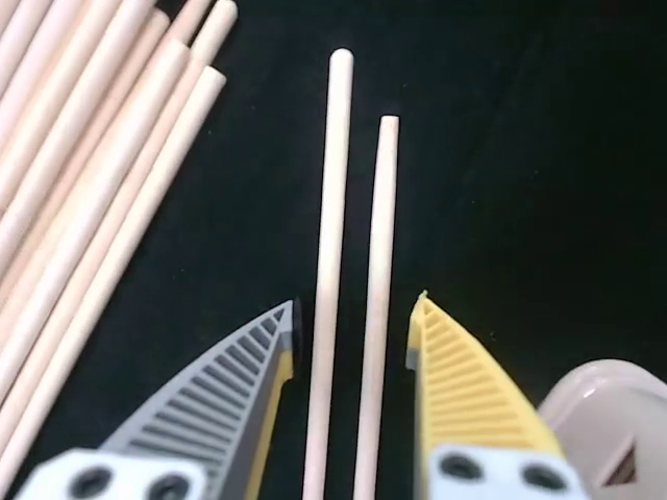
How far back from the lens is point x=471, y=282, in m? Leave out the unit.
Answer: 0.14
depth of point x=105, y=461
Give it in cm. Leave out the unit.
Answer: 7
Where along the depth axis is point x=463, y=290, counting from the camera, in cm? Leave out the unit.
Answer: 14
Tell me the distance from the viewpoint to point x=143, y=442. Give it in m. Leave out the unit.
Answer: 0.08
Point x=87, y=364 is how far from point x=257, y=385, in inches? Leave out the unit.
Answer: 3
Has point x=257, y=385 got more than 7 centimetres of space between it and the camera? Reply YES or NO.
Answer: YES
